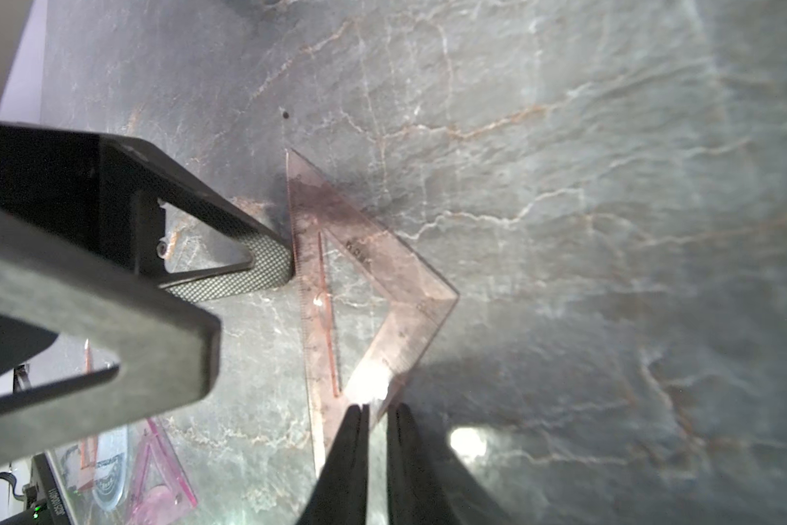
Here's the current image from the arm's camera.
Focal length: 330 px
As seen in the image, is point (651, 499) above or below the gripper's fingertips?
Below

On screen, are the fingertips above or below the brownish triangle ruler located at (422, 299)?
Below

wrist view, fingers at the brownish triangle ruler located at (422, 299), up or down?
Up

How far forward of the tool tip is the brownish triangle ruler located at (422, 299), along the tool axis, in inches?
About 0.7 in

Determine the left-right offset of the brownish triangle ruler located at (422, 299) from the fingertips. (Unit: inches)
Right 0.5 in

